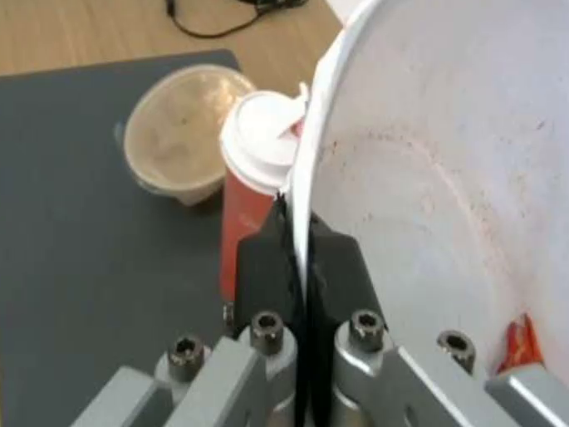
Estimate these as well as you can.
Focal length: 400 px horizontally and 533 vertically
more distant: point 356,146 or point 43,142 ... point 43,142
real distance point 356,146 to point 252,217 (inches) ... 7
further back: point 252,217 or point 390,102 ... point 252,217
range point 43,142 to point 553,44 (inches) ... 22
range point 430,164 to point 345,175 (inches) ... 2
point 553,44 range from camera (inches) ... 7
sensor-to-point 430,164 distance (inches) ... 8
